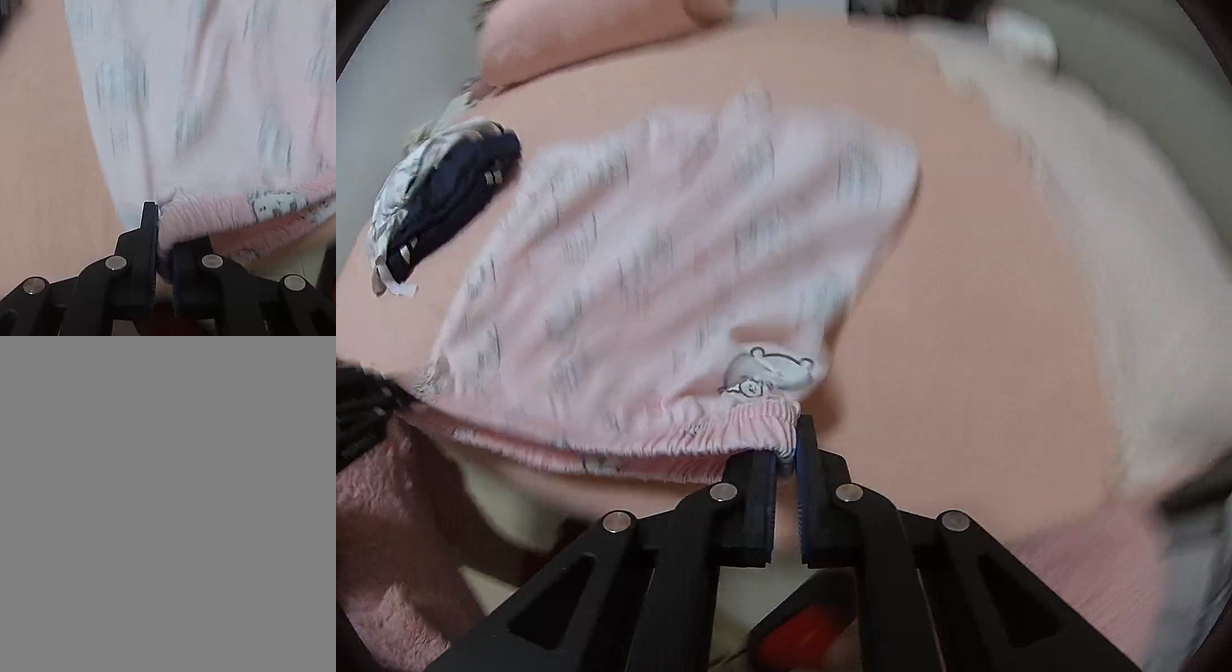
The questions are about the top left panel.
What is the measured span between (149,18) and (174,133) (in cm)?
11.8

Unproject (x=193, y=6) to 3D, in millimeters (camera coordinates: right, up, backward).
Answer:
(24, 149, -215)

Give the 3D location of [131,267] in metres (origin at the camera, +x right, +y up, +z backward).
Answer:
(-0.012, -0.033, -0.084)

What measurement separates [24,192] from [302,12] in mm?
309

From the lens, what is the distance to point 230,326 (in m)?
0.058

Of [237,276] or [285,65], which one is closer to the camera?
[237,276]

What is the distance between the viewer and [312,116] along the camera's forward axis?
18.9 cm

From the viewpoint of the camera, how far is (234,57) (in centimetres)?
20.3

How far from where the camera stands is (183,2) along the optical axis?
0.217 m

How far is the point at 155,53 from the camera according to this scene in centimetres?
21.1

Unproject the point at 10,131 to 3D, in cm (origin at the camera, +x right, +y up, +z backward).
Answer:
(-14.8, 3.1, -21.7)

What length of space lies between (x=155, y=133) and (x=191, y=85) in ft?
0.156

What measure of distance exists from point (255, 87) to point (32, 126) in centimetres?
19.4

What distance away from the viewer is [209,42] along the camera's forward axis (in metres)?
0.207

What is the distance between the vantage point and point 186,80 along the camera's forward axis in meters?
0.201

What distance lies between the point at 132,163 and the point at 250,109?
0.321ft

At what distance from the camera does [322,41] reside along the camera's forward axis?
0.651 feet

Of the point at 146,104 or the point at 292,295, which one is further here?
the point at 146,104

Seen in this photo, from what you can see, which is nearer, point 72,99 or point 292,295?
point 292,295

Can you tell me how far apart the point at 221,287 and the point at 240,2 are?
0.799ft

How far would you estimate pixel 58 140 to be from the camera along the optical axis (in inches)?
8.32
